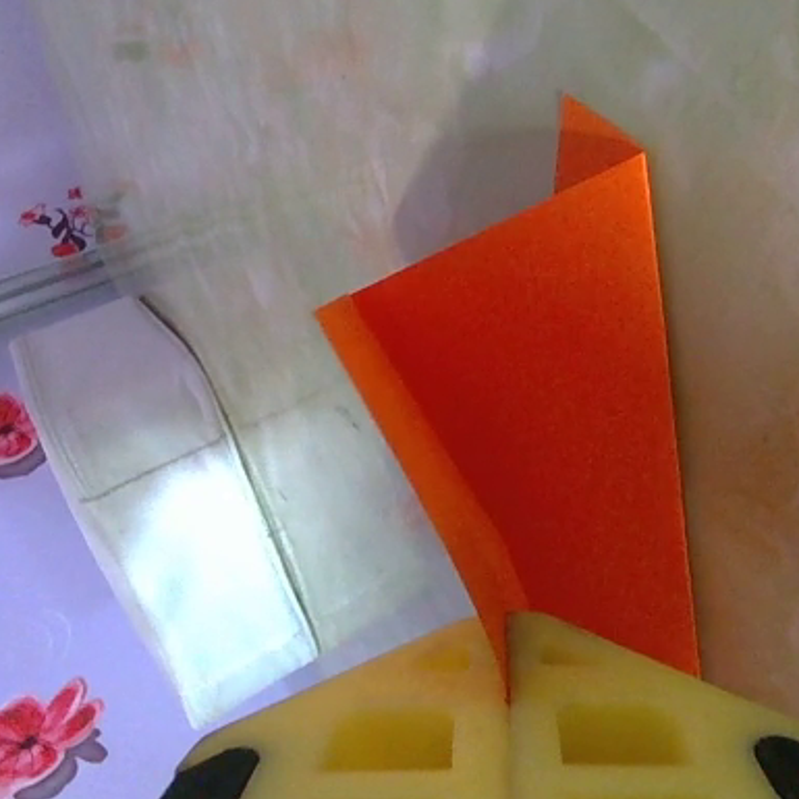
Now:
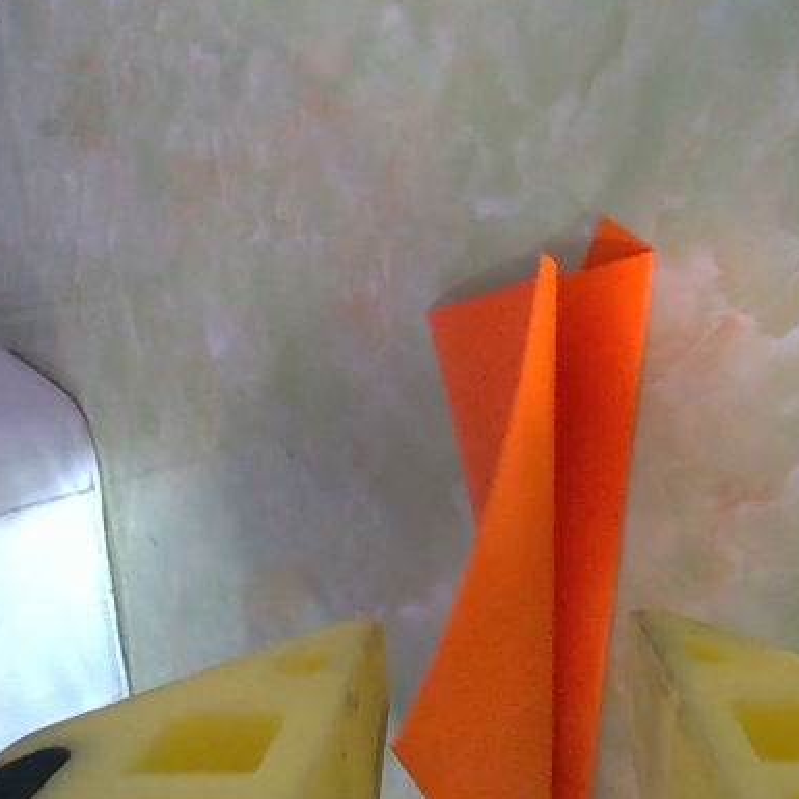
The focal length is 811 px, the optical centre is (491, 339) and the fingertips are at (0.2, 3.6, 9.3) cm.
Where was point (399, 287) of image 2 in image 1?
[401, 207]
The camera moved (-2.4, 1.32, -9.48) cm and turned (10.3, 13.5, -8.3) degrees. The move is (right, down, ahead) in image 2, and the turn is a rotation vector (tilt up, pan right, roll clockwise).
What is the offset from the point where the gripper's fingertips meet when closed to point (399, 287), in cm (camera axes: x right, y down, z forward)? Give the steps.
In image 1: (401, 207)
Lens distortion: small
Corrected for the turn = (401, 207) rotated by (-10.3, -13.5, 8.3) degrees = (212, 325)
Parallax in x = 212 − 399 = -187 px
Pixels from centre = 212 − 491 = -279 px
Depth = (focal length × move right − pixels from centre × move ahead) ÷ parallax = (811 × (-2.4) − (-279) × (-9.48)) ÷ (-187) = (-1946.4 − 2644.92) ÷ (-187) = -4591.32 ÷ (-187) = 24.6 cm
Right of the camera = (x − centre x) × depth ÷ focal length = (399 − 491) × 24.6 ÷ 811 = -2.8 cm
Down from the camera = (y − centre y) × depth ÷ focal length = (287 − 339) × 24.6 ÷ 811 = -1.6 cm
Offset = (right, down, depth) − fingertips = (-2.8, -1.6, 24.6) − (0.2, 3.6, 9.3) = (-3.0, -5.2, 15.3) cm
Between the fingers? no
